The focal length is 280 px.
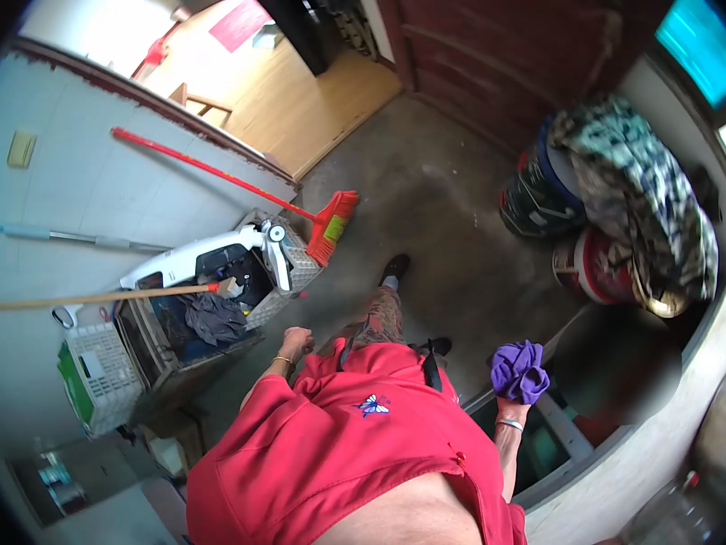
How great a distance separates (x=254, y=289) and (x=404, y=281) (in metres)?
0.678

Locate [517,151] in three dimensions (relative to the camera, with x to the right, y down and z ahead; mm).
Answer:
(667, -532, 1007)

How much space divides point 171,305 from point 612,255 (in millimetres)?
1581

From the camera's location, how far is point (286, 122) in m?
1.412

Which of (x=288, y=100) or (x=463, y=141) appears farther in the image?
(x=288, y=100)

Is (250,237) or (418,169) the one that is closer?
(250,237)

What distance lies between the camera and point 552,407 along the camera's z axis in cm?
67.4

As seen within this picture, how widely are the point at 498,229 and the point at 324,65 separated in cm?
138.4

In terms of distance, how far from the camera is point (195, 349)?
1.084 m

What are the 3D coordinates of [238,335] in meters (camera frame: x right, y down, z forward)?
(-0.586, 0.291, 1.208)

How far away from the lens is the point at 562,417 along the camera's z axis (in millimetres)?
616

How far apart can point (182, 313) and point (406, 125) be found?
1.401m

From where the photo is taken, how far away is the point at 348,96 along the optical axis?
133.3 cm

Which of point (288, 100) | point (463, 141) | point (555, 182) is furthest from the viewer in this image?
point (288, 100)

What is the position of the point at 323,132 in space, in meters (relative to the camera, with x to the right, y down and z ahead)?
(-0.217, -0.755, 1.368)

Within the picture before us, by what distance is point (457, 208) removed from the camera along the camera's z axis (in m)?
1.182

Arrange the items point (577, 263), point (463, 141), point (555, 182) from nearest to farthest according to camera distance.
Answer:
point (555, 182) < point (577, 263) < point (463, 141)

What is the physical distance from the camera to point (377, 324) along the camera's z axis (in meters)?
0.630

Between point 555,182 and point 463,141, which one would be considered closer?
point 555,182

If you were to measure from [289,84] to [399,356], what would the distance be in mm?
1653

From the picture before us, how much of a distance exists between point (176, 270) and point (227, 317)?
355mm

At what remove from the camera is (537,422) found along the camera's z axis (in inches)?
28.53

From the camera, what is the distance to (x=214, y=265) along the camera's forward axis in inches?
36.22
